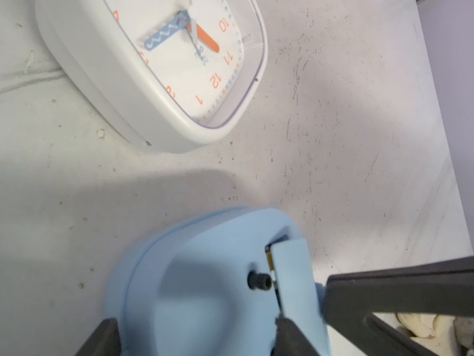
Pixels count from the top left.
[request] Is the clock located at (152, 26) positioned to the left or right of the gripper in this frame? Use a full sentence.
[reply] For alignment with the clock located at (152, 26), the direction of travel is left.
[request] How far vertically does the clock located at (152, 26) sit from the gripper's forward line, in the gripper's own frame? Use a full sentence.
[reply] In the gripper frame, the vertical correction needed to align with the clock located at (152, 26) is 83 millimetres up.
